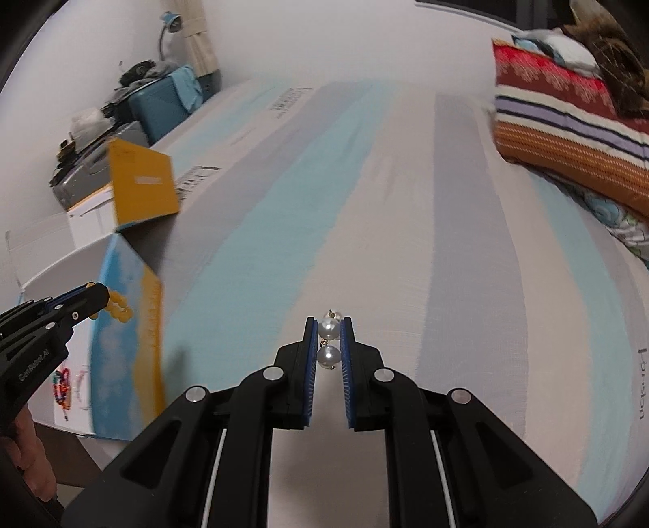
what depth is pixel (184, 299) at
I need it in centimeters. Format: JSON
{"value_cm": 29.5}
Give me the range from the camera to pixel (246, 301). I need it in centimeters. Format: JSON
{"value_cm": 29.2}
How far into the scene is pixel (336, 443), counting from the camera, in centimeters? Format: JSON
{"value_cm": 19.1}
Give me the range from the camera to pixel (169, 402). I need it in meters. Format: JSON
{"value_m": 0.212}
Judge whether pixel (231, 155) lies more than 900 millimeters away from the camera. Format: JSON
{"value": false}
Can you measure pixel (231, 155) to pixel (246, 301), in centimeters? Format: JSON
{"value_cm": 44.7}
